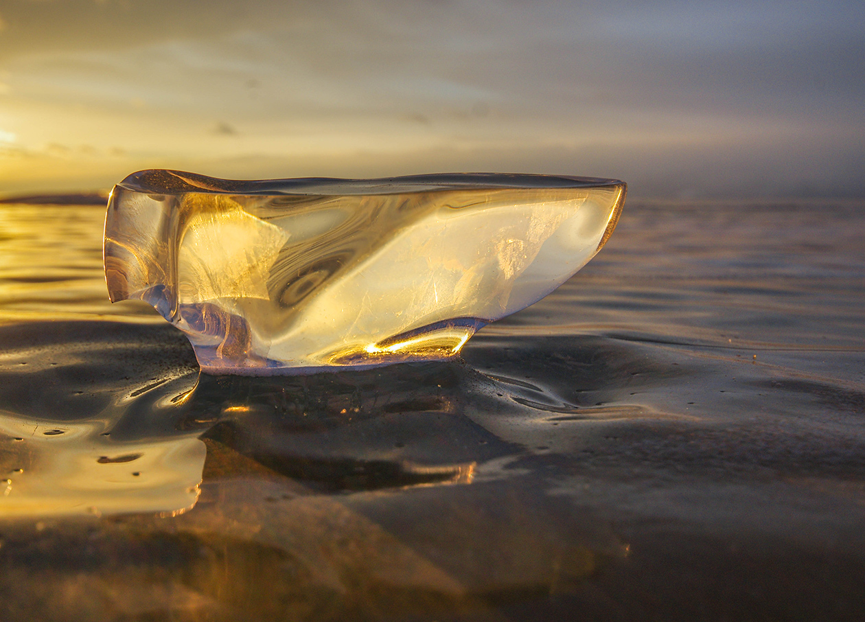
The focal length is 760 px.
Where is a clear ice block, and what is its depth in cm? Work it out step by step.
Location: (346, 261)
Opposite edges: (108, 274), (605, 239)
Size in pixels = sqrt((605 - 108)**2 + (274 - 239)**2) = 498 px
Actual size ~ 28.0 cm
Depth = focal length * actual size / size in pixels = 760 * 28.0 / 498 = 42.7 cm
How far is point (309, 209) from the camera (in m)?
0.413
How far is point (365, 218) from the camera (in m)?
0.421
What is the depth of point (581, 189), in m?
0.448
